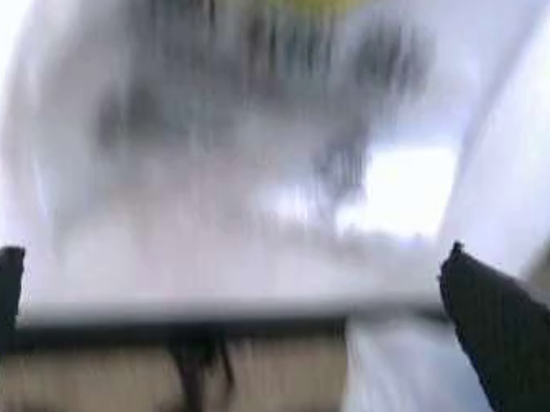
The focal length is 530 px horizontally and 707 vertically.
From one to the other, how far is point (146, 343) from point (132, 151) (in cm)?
21.2

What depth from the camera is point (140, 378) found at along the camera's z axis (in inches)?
20.71

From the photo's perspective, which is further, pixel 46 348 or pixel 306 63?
pixel 46 348

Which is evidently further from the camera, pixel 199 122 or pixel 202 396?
pixel 202 396

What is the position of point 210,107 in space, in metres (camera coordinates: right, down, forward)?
(-0.044, -0.050, 0.368)

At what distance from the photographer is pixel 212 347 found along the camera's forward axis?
0.57 m

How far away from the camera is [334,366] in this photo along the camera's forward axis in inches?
25.50

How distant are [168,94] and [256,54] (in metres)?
0.06

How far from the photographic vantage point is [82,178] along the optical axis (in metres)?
0.35

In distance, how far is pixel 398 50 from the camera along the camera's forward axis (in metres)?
0.38

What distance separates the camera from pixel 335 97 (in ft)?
1.27

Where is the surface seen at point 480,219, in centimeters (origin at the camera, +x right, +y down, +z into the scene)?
(22.0, 1.3, 63.0)

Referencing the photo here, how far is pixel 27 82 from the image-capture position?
0.906 ft

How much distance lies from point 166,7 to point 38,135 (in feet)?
0.32

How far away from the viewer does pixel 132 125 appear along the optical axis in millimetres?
359

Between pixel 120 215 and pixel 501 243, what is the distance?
470 mm

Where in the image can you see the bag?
[306,66]

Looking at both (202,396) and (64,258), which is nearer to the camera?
(64,258)
